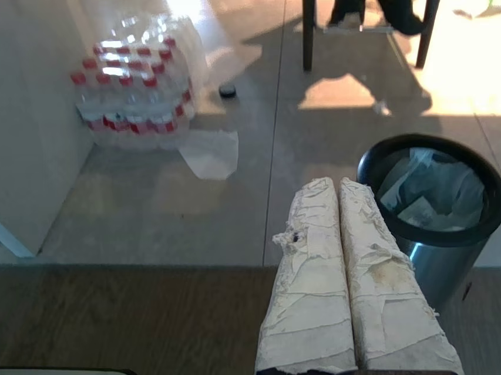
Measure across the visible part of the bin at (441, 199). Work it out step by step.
Real size ≈ 21.7 cm
Edge pixels: (404, 135), (475, 259)
Size in the image = √((475 − 404)² + (259 − 135)²) = 143 px
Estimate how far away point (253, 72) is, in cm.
131.1
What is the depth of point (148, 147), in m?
1.062
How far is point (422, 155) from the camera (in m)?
0.608
